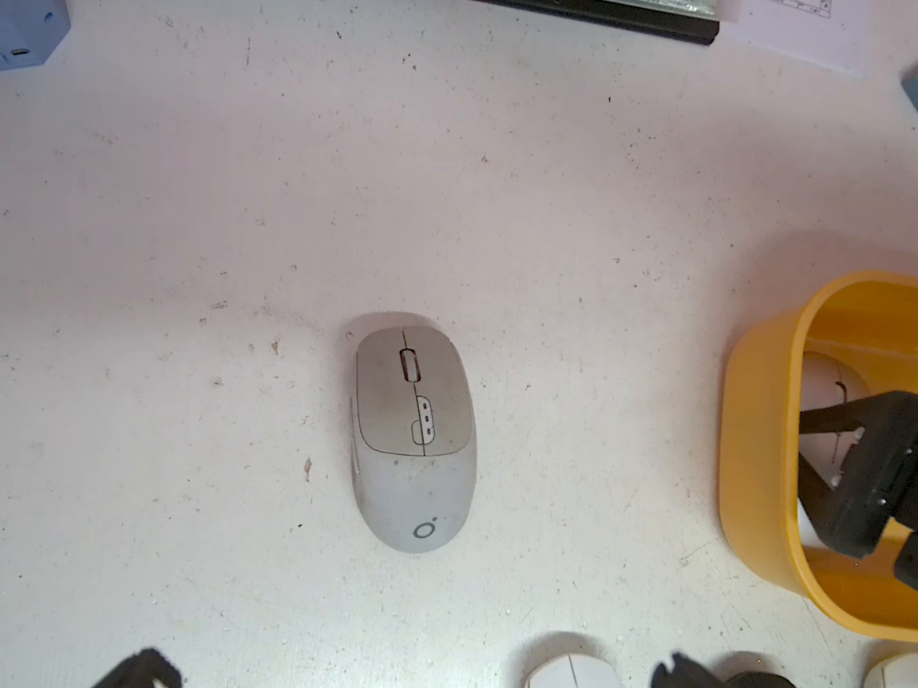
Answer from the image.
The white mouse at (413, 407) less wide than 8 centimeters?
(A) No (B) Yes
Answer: (B)
